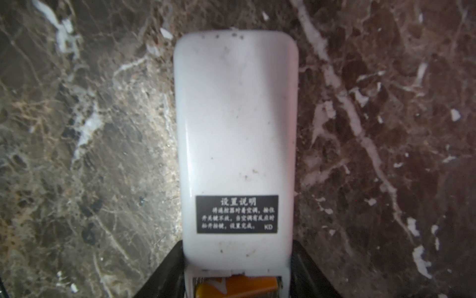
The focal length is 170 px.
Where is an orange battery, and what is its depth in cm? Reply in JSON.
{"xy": [237, 286], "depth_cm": 8.1}
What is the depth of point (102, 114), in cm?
8.9
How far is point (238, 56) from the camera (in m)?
0.067
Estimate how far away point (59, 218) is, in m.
0.096
